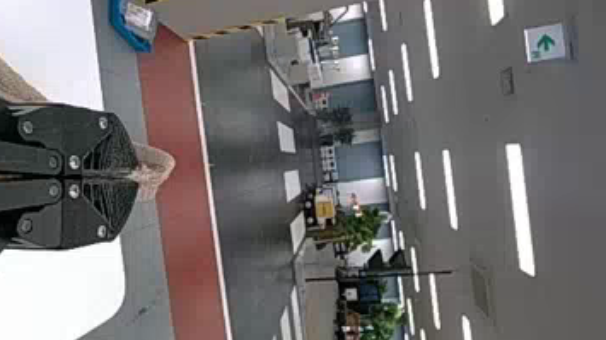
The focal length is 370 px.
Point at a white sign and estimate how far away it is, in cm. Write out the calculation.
Location: (545, 41)
Edge pixels: (543, 26), (547, 58)
Size in pixels = √((547 - 543)² + (58 - 26)²) = 32 px
True size ≈ 21.8 cm
Distance from the camera = focal length · true size / size in pixels = 370 · 21.8 / 32 = 252.1 cm
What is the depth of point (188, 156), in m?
2.77
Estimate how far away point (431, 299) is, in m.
8.25
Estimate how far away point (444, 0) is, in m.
5.08
